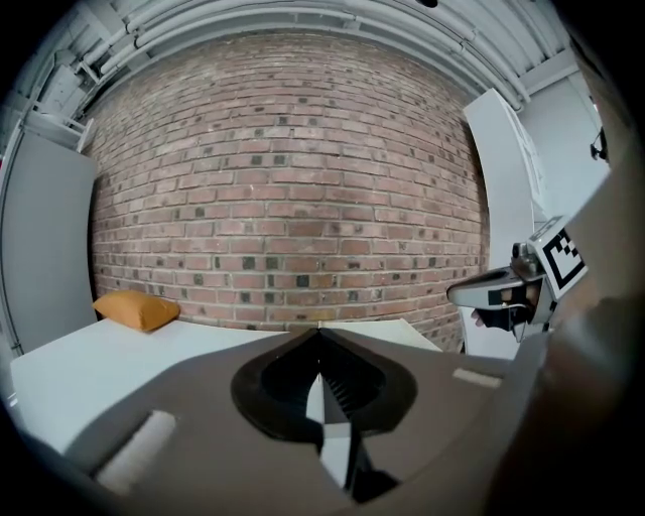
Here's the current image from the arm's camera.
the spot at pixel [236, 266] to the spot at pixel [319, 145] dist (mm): 507
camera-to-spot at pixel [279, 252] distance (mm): 478
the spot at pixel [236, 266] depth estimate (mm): 463
